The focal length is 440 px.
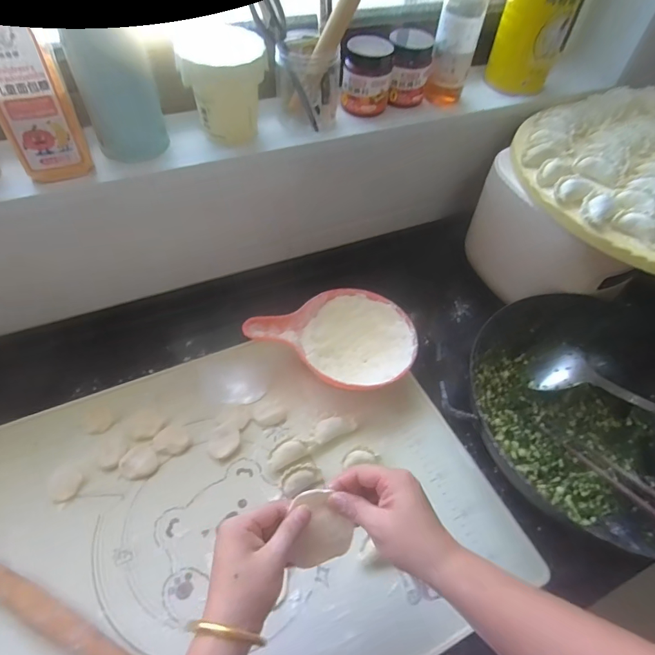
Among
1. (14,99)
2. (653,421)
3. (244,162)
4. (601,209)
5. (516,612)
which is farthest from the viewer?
(244,162)

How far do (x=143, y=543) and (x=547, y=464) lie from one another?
0.49 metres

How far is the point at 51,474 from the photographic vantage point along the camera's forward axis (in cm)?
53.4

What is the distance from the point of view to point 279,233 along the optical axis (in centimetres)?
76.3

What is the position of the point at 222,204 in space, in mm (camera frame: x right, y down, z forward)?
(-169, -198, 704)

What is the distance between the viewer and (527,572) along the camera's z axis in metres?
0.48

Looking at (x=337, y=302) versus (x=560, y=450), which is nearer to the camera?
(x=560, y=450)

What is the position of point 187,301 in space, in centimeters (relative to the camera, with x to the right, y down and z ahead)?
(-23.7, -4.4, 73.9)

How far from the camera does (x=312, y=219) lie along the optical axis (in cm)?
76.7

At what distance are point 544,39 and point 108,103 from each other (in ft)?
2.03

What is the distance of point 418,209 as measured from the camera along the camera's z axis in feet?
2.47

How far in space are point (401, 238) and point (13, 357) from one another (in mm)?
621

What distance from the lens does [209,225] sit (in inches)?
27.98

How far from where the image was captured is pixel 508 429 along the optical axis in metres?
0.56

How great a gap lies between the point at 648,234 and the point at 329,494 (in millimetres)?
486

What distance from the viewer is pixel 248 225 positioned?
2.425ft

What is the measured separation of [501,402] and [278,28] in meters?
0.56

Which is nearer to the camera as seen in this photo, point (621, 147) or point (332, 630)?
point (332, 630)

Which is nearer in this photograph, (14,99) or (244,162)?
(14,99)

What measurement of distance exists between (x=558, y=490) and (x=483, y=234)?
40.6 centimetres

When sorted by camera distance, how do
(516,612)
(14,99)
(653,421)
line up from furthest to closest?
(653,421) → (14,99) → (516,612)

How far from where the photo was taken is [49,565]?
0.47m

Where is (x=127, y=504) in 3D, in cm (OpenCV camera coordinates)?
(-23.6, 20.9, 51.5)
